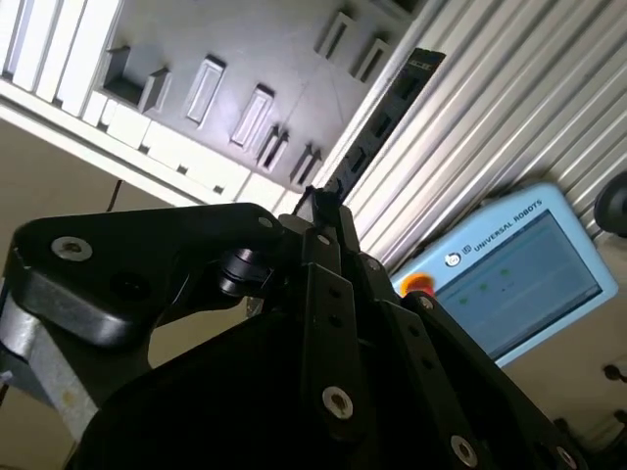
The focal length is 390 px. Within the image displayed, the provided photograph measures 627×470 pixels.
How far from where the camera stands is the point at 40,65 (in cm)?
32.6

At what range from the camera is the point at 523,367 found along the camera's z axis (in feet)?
5.829

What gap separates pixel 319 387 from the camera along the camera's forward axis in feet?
0.209

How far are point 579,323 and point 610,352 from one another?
29.5cm

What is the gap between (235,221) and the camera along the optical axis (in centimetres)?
10.3

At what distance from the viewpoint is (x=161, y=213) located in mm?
91

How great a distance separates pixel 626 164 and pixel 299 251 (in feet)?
1.495

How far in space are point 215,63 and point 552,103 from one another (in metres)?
0.316

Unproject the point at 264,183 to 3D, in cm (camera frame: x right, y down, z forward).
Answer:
(-4.9, -5.1, 39.3)

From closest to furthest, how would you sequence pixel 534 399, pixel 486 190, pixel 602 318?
pixel 486 190, pixel 602 318, pixel 534 399

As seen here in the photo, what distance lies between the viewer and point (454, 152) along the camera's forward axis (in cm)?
38.9

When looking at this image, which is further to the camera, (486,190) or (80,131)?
(486,190)

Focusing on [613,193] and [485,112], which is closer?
[485,112]

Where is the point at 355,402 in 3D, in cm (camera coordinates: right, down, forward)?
(0.7, 2.8, 6.5)

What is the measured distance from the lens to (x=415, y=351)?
0.084m

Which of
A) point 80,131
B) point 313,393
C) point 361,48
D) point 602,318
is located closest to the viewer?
point 313,393

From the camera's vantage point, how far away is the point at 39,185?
0.382 m

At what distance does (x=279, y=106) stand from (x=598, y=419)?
2.545 m

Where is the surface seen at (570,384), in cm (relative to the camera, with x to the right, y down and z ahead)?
(125.6, 73.1, 186.4)

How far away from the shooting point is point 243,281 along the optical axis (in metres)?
0.106

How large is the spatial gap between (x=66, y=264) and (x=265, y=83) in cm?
30.4

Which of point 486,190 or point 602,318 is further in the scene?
point 602,318

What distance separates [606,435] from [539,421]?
9.143 feet
